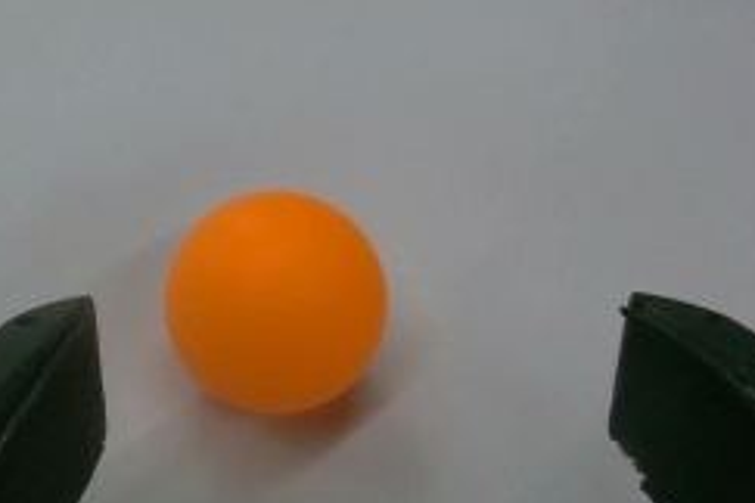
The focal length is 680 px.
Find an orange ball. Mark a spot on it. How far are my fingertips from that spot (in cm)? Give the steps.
Where the fingertips would meet: pixel (350, 336), depth ≈ 11.4 cm
Orange ball: pixel (278, 302), depth ≈ 10.6 cm
Ahead = object depth − fingertip depth = 10.6 − 11.4 = -0.8 cm
Right of the fingertips ≈ -1.2 cm
Down from the fingertips ≈ -0.6 cm
Straight-line distance = √(ahead² + right² + down²) = √((-0.8)² + (-1.2)² + (-0.6)²) = 1.6 cm
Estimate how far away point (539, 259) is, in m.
0.166
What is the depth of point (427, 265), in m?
0.160
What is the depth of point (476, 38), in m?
0.221
